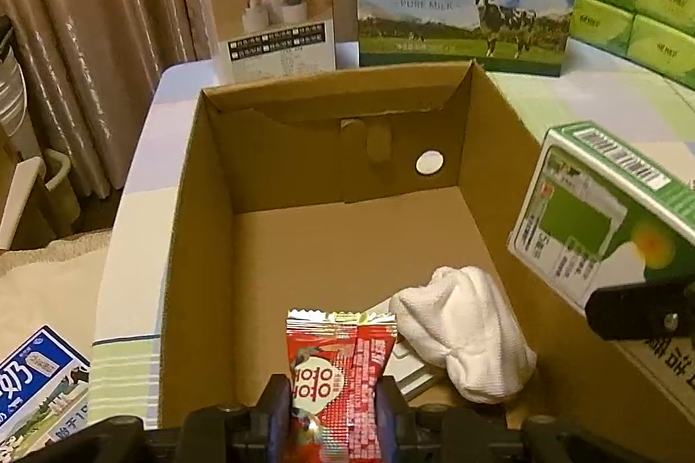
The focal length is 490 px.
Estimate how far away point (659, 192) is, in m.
0.130
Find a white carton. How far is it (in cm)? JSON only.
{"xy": [270, 14], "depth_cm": 47.1}
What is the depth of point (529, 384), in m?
0.308
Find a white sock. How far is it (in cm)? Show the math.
Position in the image: (464, 336)
Edge pixels: (430, 278), (503, 402)
Size in pixels = √((503 − 430)² + (402 − 278)²) = 144 px
True size ≈ 8.6 cm
Distance from the camera = focal length × true size / size in pixels = 490 × 8.6 / 144 = 29.3 cm
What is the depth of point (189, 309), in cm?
24.7
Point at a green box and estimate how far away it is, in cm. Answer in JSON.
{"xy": [626, 218], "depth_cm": 13.8}
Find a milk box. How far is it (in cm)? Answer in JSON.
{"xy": [461, 20], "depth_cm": 53.8}
